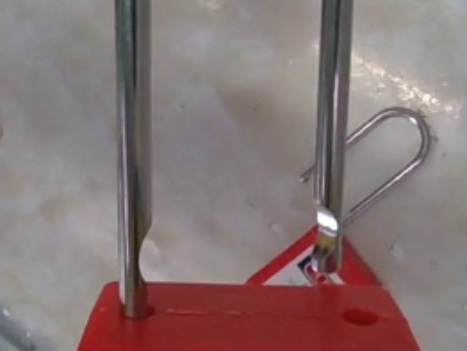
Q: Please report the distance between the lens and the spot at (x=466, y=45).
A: 29.0 centimeters
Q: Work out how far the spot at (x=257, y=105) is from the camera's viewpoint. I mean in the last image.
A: 32.2 centimeters
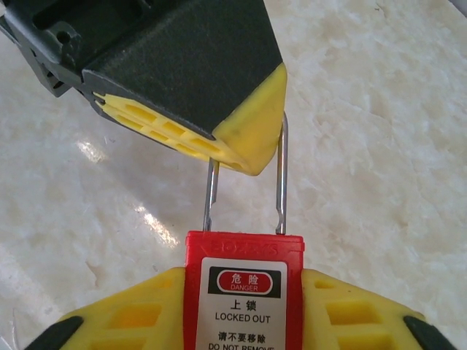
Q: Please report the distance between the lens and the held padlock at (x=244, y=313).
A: 8.1 centimeters
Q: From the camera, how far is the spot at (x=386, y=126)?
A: 36.1 centimeters
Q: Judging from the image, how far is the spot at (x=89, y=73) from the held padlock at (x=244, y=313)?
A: 7.7 centimeters
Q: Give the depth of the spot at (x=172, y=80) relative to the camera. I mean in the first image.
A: 33.6 centimeters
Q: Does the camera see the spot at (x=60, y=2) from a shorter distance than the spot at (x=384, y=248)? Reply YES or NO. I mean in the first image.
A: NO
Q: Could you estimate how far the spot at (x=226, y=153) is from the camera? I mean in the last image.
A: 9.6 centimeters
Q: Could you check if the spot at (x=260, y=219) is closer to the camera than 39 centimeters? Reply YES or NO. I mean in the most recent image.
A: YES
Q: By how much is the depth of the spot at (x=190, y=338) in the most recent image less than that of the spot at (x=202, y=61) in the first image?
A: 24.9 centimeters
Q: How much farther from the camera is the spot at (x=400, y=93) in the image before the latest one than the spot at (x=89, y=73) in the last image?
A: 22.8 centimeters
